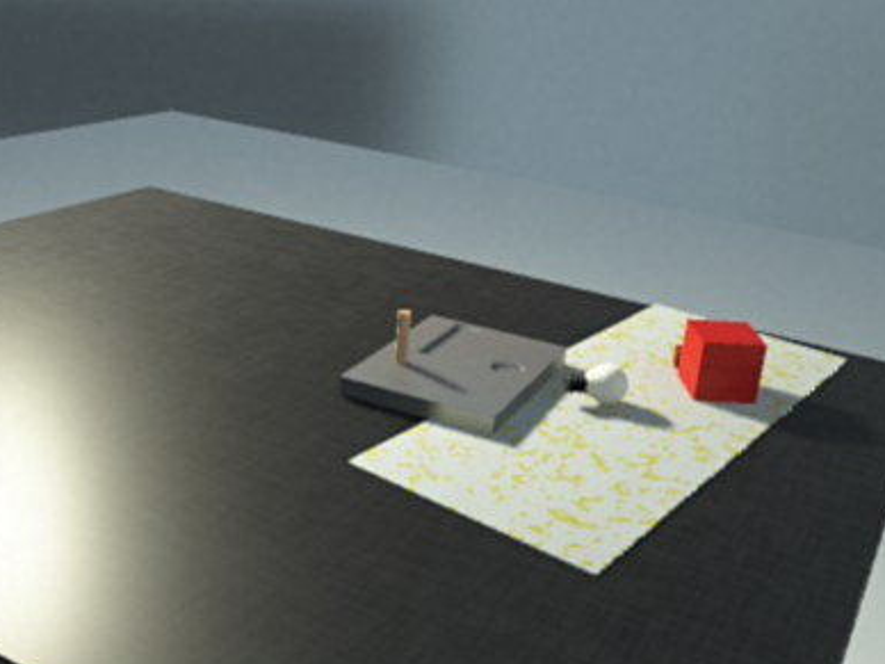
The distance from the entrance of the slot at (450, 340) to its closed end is 0.5 cm.
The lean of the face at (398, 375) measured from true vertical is 90°.
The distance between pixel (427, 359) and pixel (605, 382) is 16.0 cm.
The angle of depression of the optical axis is 21°.
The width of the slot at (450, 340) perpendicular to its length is 2.8 cm.
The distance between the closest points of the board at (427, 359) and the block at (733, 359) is 10.7 cm.
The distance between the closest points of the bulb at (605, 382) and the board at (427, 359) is 2.4 cm.
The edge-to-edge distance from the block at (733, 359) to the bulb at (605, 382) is 6.6 cm.
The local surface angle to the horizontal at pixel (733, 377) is 90°.
